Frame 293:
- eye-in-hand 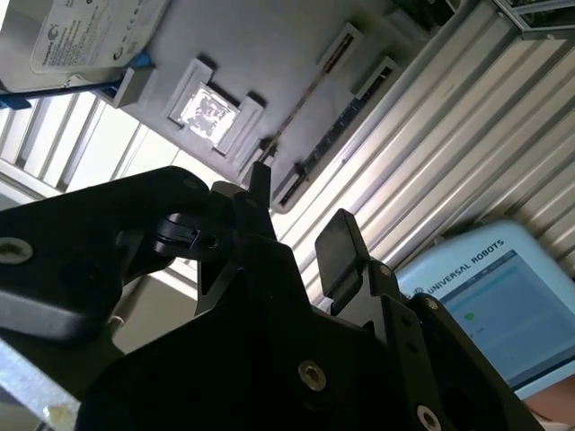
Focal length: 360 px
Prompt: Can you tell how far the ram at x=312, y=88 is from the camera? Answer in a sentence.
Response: It's roughly 28.2 cm from the lens.

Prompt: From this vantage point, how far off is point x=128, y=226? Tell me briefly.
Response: Roughly 8.3 cm.

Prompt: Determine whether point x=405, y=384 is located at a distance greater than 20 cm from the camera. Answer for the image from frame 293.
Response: No

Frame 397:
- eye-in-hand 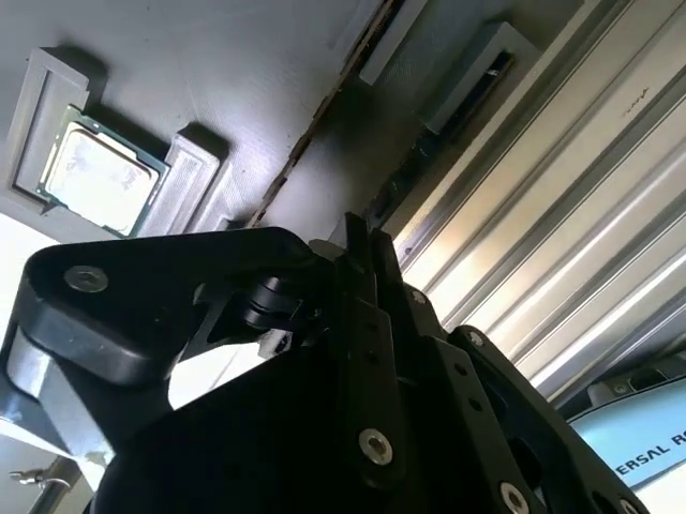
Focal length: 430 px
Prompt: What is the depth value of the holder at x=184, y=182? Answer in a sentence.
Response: The depth is 15.2 cm.

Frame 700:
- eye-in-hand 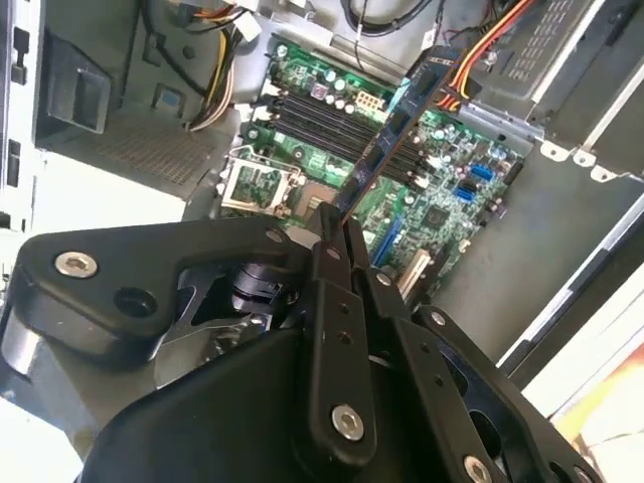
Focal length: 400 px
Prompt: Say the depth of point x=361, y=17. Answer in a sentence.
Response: Point x=361, y=17 sits about 31.7 cm away.

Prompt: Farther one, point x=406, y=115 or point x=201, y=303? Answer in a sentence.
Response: The farther one is point x=406, y=115.

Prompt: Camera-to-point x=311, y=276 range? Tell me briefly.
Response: Estimated at 10.5 cm.

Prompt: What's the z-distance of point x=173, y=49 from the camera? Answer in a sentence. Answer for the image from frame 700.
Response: Its depth is about 32.6 cm.

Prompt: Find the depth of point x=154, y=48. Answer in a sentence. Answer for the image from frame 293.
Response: It's about 27.2 cm away.

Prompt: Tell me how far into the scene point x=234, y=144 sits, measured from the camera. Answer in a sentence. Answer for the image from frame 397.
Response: The depth is 15.3 cm.

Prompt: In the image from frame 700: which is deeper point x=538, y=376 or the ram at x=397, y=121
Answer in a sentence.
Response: Point x=538, y=376 is deeper.

